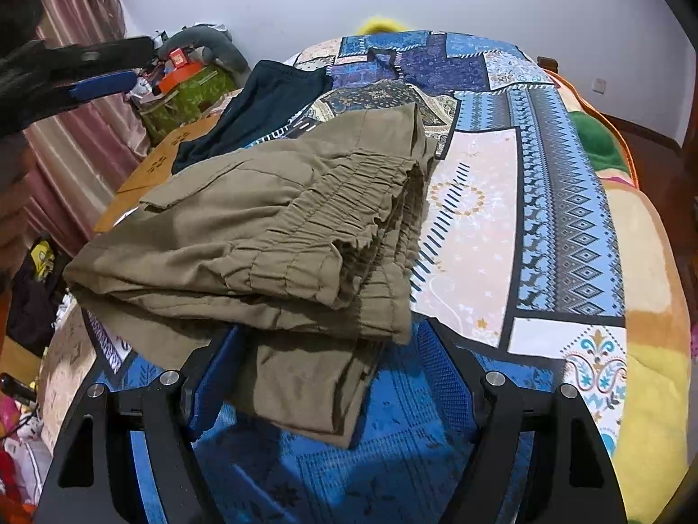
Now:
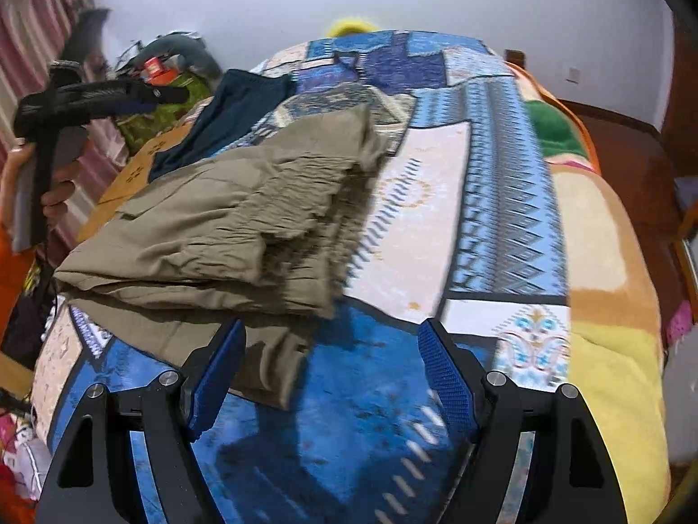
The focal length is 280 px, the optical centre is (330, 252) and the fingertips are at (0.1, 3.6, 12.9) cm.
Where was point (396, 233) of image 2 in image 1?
[454, 243]
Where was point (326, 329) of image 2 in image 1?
[396, 354]
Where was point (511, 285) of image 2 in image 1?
[574, 305]
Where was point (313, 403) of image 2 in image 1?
[379, 434]
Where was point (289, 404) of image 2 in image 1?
[352, 438]
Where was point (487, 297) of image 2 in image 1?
[552, 317]
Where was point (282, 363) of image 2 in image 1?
[345, 395]
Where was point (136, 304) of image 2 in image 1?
[164, 315]
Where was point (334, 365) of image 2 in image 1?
[402, 392]
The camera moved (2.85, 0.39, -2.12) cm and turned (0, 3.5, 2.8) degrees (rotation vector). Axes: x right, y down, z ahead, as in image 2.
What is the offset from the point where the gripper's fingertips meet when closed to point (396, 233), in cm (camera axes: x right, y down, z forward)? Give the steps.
In image 1: (454, 243)
Lens distortion: too large to triangulate
Depth by eye: about 22.3 cm
Right of the camera = (x - centre x) * depth / focal length = (396 - 330) * 22.3 / 280 = 5.3 cm
Down from the camera = (y - centre y) * depth / focal length = (233 - 252) * 22.3 / 280 = -1.5 cm
From the fingertips = (right, down, depth) - fingertips = (5.3, -1.5, 22.3) - (0.1, 3.6, 12.9) = (5.2, -5.1, 9.4) cm
Between the fingers? no
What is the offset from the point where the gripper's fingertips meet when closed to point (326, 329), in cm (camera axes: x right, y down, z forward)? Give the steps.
In image 1: (396, 354)
Lens distortion: small
With the camera's turn undone = (396, 354) rotated by (0, -3.5, -2.8) degrees = (383, 350)
Parallax in x = 383 - 326 = 57 px
Pixels from centre = 383 - 330 = 53 px
Depth = (focal length * move right - pixels from centre * move ahead) / parallax = (280 * 2.85 - 53 * (-2.12)) / 57 = (798 - (-112.36)) / 57 = 910.36 / 57 = 16.0 cm
Right of the camera = (x - centre x) * depth / focal length = (326 - 330) * 16.0 / 280 = -0.2 cm
Down from the camera = (y - centre y) * depth / focal length = (329 - 252) * 16.0 / 280 = 4.4 cm
From the fingertips = (right, down, depth) - fingertips = (-0.2, 4.4, 16.0) - (0.1, 3.6, 12.9) = (-0.3, 0.8, 3.1) cm
Between the fingers? no
